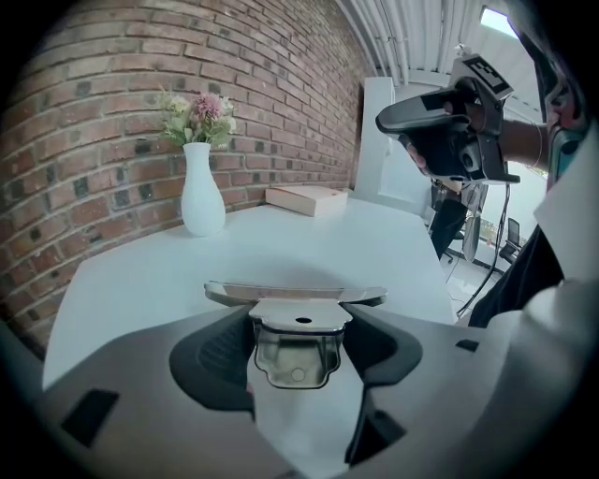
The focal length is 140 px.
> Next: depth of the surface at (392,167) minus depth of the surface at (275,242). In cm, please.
159.1 cm
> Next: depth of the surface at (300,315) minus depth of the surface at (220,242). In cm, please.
-20.6 cm
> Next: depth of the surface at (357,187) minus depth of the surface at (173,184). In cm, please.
104.5 cm
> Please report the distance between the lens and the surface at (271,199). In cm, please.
57.7 cm
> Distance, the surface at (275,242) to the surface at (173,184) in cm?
34.2 cm
